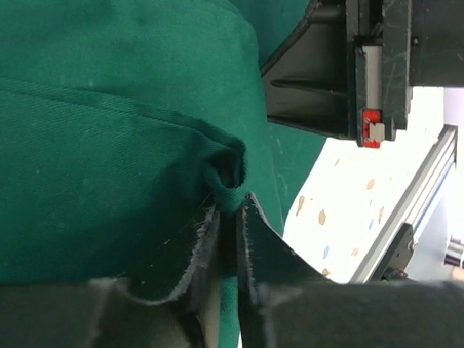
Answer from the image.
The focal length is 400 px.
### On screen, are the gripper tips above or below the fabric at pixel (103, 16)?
below

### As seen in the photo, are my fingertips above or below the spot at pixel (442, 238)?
above

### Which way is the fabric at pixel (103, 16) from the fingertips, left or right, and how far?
left by 1.7 in

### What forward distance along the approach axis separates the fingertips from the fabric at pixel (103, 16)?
about 1.4 in

